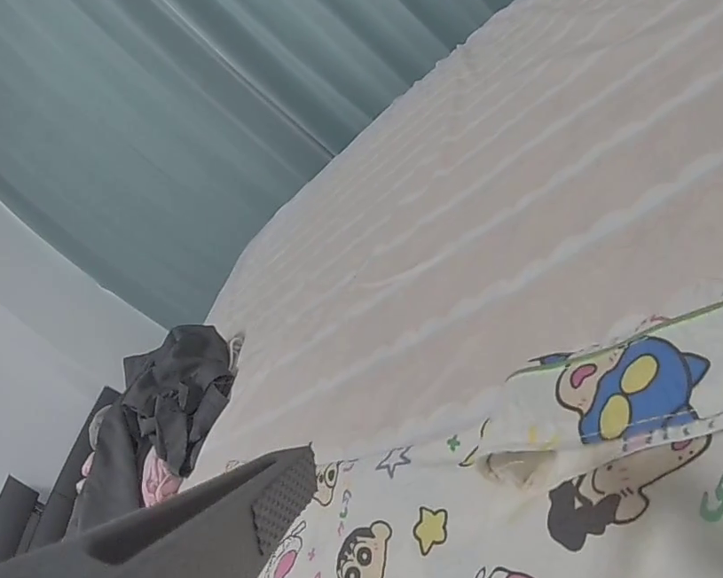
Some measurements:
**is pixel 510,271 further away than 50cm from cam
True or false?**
false

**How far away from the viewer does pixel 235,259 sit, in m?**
Roughly 2.18m.

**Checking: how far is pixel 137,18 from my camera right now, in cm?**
That's 145cm.

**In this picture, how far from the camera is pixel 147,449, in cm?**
Depth: 70cm.

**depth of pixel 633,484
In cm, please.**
Pixel 633,484 sits about 11cm away.

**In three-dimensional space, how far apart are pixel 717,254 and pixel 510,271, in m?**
Straight line: 0.14m.

